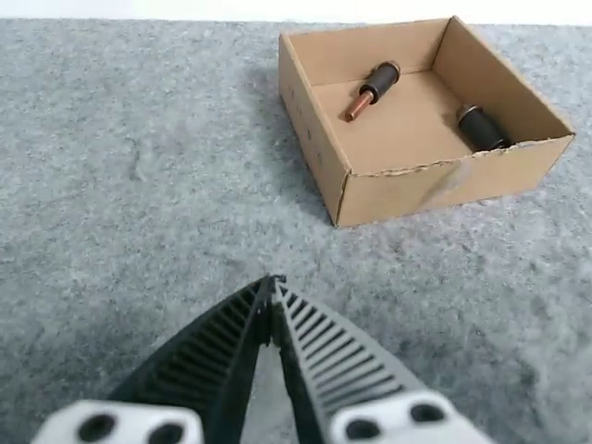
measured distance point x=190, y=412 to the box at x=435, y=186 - 0.213 metres
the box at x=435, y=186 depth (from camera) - 0.252 metres
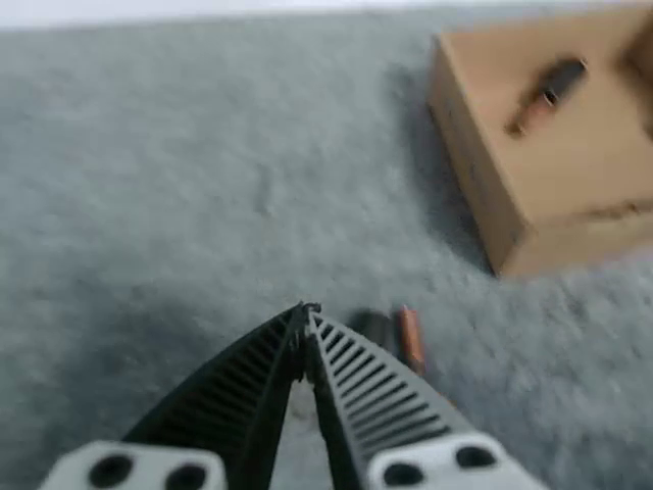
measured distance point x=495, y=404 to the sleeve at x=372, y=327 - 0.064 metres
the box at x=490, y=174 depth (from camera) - 0.224 metres
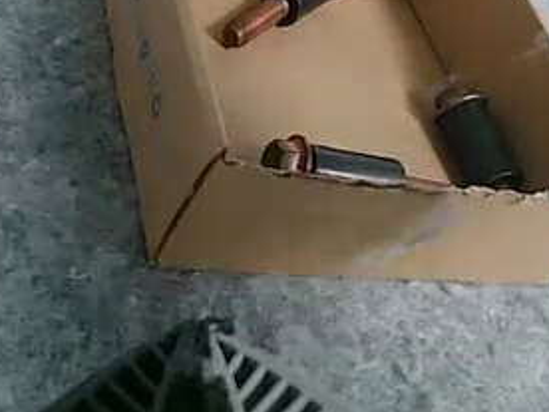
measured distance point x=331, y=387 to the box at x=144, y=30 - 0.117 metres
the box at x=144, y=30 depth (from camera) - 0.266 metres
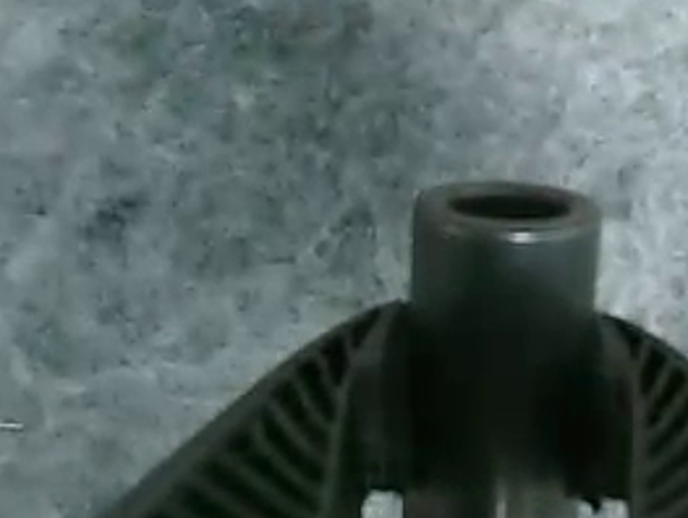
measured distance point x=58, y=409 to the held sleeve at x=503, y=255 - 0.118 metres
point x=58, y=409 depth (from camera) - 0.213 metres
